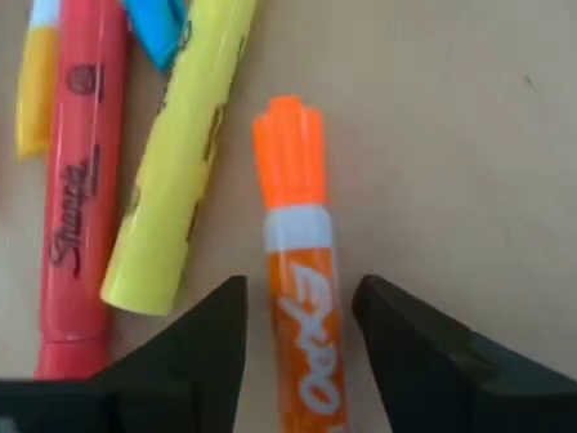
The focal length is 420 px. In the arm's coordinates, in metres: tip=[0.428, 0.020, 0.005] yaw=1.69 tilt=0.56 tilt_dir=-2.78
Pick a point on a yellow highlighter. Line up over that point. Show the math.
Yellow highlighter: pixel (178, 153)
Going straight down, the gripper lands at: (309, 303)
Error right in the picture ≈ -0.029 m
Error up in the picture ≈ 0.035 m
Picture right, in the arm's axes = (cos(yaw), sin(yaw)) = (cos(1.69), sin(1.69)) = (-0.119, 0.993)
Picture up, in the arm's axes = (-sin(yaw), cos(yaw)) = (-0.993, -0.119)
Move = error right × picture right + error up × picture up = -0.029 × (-0.119, 0.993) + 0.035 × (-0.993, -0.119) = (-0.031, -0.033) m
Goal = tip + move = (0.428, 0.020) + (-0.031, -0.033) = (0.397, -0.013) m
Distance to move = √((-0.031)² + (-0.033)²) = 0.045 m
Lined up to begin with (within 0.02 m)? 0.045 ≥ 0.02, so no
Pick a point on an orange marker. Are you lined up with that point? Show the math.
Orange marker: pixel (304, 321)
Going straight down, the gripper lands at: (309, 303)
Error right in the picture ≈ 0.000 m
Error up in the picture ≈ -0.004 m
Picture right, in the arm's axes = (cos(yaw), sin(yaw)) = (cos(1.69), sin(1.69)) = (-0.119, 0.993)
Picture up, in the arm's axes = (-sin(yaw), cos(yaw)) = (-0.993, -0.119)
Move = error right × picture right + error up × picture up = 0.000 × (-0.119, 0.993) + (-0.004) × (-0.993, -0.119) = (0.004, 0.000) m
Goal = tip + move = (0.428, 0.020) + (0.004, 0.000) = (0.432, 0.020) m
Distance to move = √(0.004² + 0.000²) = 0.004 m
Lined up (within 0.02 m)? 0.004 < 0.02, so yes
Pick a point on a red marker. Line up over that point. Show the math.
Red marker: pixel (79, 193)
Going straight down, the gripper lands at: (309, 303)
Error right in the picture ≈ -0.054 m
Error up in the picture ≈ 0.027 m
Picture right, in the arm's axes = (cos(yaw), sin(yaw)) = (cos(1.69), sin(1.69)) = (-0.119, 0.993)
Picture up, in the arm's axes = (-sin(yaw), cos(yaw)) = (-0.993, -0.119)
Move = error right × picture right + error up × picture up = -0.054 × (-0.119, 0.993) + 0.027 × (-0.993, -0.119) = (-0.020, -0.057) m
Goal = tip + move = (0.428, 0.020) + (-0.020, -0.057) = (0.408, -0.037) m
Distance to move = √((-0.020)² + (-0.057)²) = 0.060 m
Lined up to begin with (within 0.02 m)? 0.060 ≥ 0.02, so no
